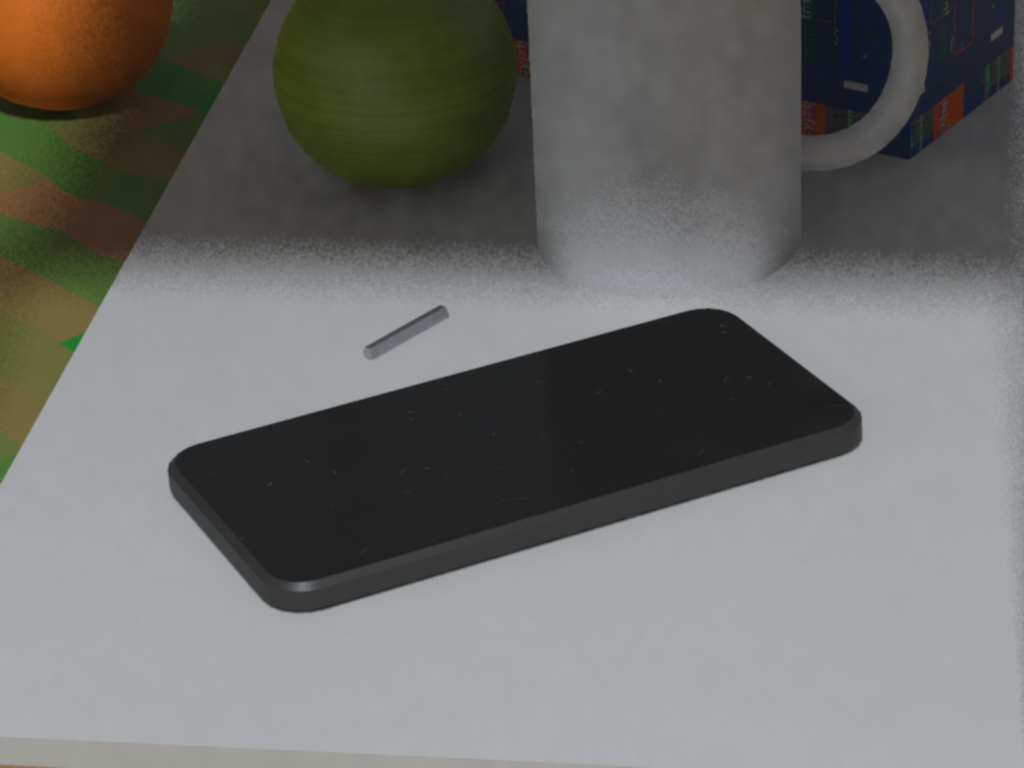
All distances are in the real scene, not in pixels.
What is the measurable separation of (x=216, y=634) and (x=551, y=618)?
0.076 meters

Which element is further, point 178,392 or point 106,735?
point 178,392

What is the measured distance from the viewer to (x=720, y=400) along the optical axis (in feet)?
2.714

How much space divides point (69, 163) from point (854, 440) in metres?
0.305

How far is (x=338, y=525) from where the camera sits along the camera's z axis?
30.74 inches

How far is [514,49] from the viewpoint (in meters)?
0.958

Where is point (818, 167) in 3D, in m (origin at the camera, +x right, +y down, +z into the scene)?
(0.085, -0.060, 0.922)

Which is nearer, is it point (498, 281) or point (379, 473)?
point (379, 473)

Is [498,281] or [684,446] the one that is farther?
[498,281]

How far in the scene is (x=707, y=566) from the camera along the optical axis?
77.3cm

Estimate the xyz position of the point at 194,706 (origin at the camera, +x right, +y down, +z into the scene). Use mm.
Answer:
(-70, 71, 730)

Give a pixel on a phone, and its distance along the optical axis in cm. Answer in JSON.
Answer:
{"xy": [507, 457], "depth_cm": 80.6}

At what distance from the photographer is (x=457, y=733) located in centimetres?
71.6

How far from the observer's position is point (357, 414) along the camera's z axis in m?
0.829

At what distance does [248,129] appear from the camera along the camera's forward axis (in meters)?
1.011

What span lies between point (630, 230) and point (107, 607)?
0.650 feet

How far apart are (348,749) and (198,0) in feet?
1.545

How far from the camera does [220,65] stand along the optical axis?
1076mm
